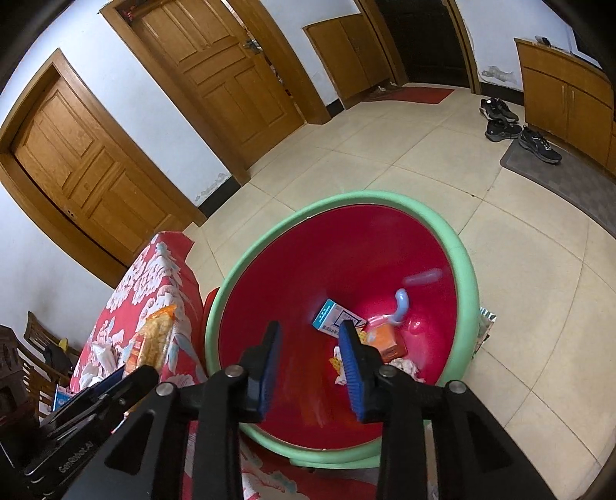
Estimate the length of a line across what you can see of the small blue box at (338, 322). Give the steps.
Real span ≈ 5.1 cm
Edges: (331, 336), (347, 309)
Span in the image = √((347 - 331)² + (336 - 309)²) = 31 px
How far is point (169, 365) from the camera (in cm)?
18.2
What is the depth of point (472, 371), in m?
0.468
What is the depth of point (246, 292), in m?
0.268
